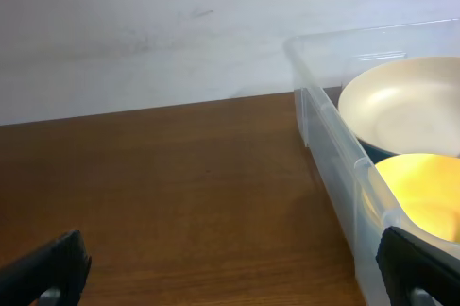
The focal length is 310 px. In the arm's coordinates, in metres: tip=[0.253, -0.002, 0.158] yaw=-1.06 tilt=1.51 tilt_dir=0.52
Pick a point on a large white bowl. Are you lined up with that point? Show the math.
Large white bowl: pixel (446, 106)
Where the gripper would land if lowered vertically: below the image
Gap right in the image ~ 0.268 m
Gap up in the image ~ 0.307 m
Image right, in the arm's axes = (cos(yaw), sin(yaw)) = (cos(-1.06), sin(-1.06)) = (0.489, -0.872)
Image up, in the arm's axes = (-sin(yaw), cos(yaw)) = (0.872, 0.489)
Move = gap right * image right + gap up * image up = 0.268 * (0.489, -0.872) + 0.307 * (0.872, 0.489) = (0.399, -0.084) m
New position = tip + move = (0.253, -0.002) + (0.399, -0.084) = (0.652, -0.086) m
Length of the move = sqrt(0.399**2 + (-0.084)**2) = 0.408 m
Lined up (within 0.02 m)? 0.408 >= 0.02, so no
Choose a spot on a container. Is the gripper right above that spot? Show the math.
Container: pixel (331, 57)
Where the gripper would land if lowered vertically: below the image
Gap right in the image ~ 0.131 m
Gap up in the image ~ 0.379 m
Image right, in the arm's axes = (cos(yaw), sin(yaw)) = (cos(-1.06), sin(-1.06)) = (0.489, -0.872)
Image up, in the arm's axes = (-sin(yaw), cos(yaw)) = (0.872, 0.489)
Move = gap right * image right + gap up * image up = 0.131 * (0.489, -0.872) + 0.379 * (0.872, 0.489) = (0.395, 0.071) m
New position = tip + move = (0.253, -0.002) + (0.395, 0.071) = (0.648, 0.069) m
Length of the move = sqrt(0.395**2 + 0.071**2) = 0.401 m
Lined up (within 0.02 m)? 0.401 >= 0.02, so no
